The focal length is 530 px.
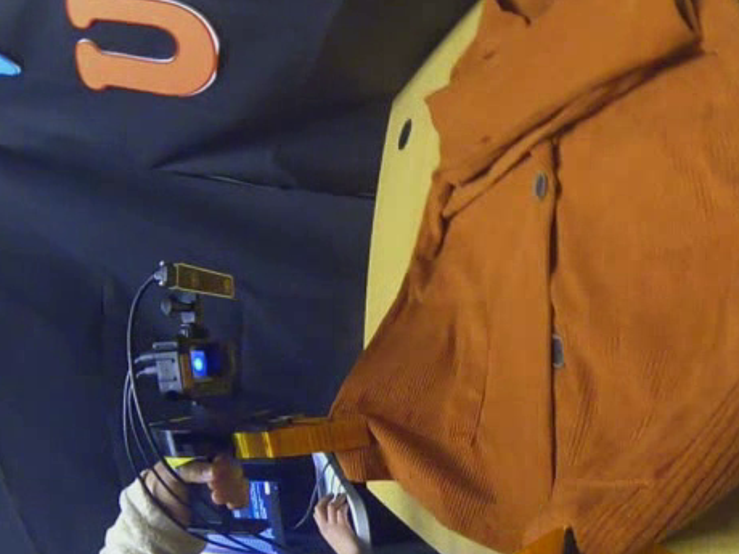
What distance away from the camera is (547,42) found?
0.356 metres

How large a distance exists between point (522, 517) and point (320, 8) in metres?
0.644

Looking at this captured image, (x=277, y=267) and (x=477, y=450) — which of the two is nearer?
(x=477, y=450)

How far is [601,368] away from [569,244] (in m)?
0.092

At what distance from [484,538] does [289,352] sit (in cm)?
102.3

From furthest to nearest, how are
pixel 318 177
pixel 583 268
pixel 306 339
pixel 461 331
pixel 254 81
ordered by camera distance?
pixel 306 339, pixel 318 177, pixel 254 81, pixel 461 331, pixel 583 268

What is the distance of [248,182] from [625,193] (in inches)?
26.47

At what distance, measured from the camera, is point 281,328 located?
1204 millimetres

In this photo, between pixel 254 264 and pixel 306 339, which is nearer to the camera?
pixel 254 264

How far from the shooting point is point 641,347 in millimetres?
223

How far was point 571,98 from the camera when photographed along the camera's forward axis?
0.292 meters

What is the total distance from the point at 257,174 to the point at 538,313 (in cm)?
61.1

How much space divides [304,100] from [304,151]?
10.1 cm

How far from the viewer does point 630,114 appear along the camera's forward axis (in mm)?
258

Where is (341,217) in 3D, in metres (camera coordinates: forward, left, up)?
(0.916, 0.053, 0.116)

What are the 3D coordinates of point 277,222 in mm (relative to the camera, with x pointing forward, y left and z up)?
(905, 168, 105)

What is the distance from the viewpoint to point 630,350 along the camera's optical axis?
0.231 meters

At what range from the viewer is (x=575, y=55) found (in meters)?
0.308

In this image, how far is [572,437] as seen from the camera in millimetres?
266

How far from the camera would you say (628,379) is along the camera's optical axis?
0.751 ft

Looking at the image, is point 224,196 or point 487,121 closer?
point 487,121

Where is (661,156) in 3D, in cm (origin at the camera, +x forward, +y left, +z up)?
(22.8, -14.4, 7.4)

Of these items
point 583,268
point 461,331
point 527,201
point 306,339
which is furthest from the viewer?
point 306,339
